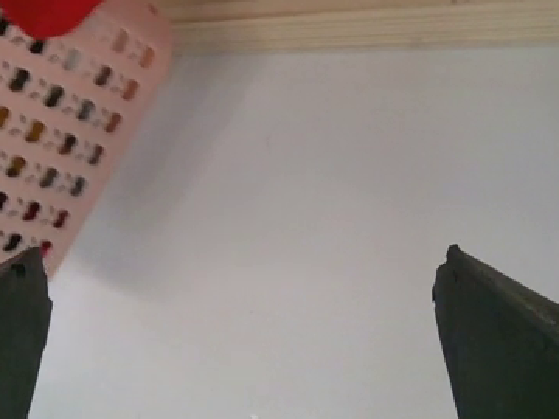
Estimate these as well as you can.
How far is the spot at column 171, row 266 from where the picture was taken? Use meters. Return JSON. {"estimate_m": 0.498}
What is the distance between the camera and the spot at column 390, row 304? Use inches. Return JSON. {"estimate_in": 15.9}
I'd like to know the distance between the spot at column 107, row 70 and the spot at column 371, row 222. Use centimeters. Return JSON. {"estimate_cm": 18.5}
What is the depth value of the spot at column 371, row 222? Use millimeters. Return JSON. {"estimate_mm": 425}
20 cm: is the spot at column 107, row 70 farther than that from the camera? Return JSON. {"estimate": true}
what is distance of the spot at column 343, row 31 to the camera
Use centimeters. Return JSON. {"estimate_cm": 45.7}
